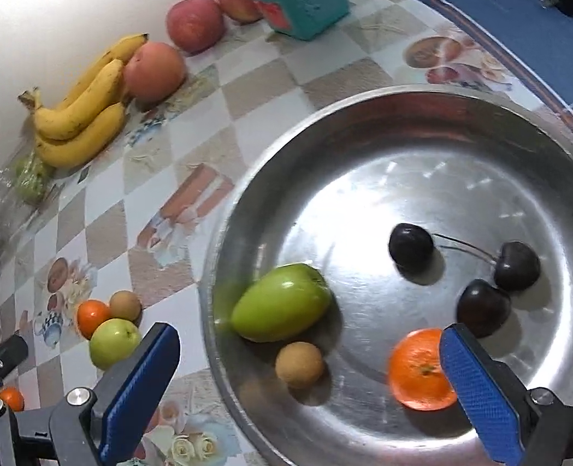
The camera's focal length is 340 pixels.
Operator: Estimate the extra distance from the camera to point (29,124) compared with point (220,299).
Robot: 245 millimetres
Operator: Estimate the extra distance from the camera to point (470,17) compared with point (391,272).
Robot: 47 millimetres
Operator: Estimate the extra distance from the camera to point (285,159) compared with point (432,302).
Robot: 43 millimetres
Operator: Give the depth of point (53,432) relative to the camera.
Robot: 52 millimetres
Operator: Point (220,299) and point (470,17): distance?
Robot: 321 millimetres
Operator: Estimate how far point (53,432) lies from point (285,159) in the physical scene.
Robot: 191 millimetres
